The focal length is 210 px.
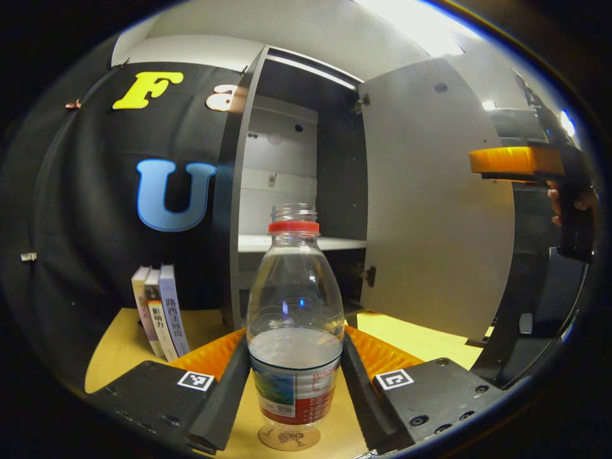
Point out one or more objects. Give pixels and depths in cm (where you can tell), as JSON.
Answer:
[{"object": "coaster", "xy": [289, 438]}, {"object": "desk", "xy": [123, 344]}, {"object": "bottle", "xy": [295, 319], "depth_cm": 9.7}]

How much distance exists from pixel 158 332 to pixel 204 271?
0.42 m

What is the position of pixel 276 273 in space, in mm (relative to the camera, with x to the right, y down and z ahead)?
(-16, 27, 108)

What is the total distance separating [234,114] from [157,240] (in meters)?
0.57

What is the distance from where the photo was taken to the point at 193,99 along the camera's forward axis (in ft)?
2.12

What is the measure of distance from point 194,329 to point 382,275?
24.53 inches

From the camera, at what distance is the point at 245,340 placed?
0.11 meters

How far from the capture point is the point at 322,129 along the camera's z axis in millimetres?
736

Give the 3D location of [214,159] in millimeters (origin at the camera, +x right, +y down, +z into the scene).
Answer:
(-369, -327, 728)

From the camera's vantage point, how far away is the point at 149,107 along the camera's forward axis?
1.722 ft

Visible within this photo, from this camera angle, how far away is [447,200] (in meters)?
0.34

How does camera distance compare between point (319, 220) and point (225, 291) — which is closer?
point (225, 291)

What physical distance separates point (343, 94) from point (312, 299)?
0.77 m

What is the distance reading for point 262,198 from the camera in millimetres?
664

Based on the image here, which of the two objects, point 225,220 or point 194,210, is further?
point 194,210

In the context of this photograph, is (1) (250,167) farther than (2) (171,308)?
Yes

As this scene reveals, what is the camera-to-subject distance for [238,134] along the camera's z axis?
34.2 centimetres

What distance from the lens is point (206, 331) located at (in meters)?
0.54
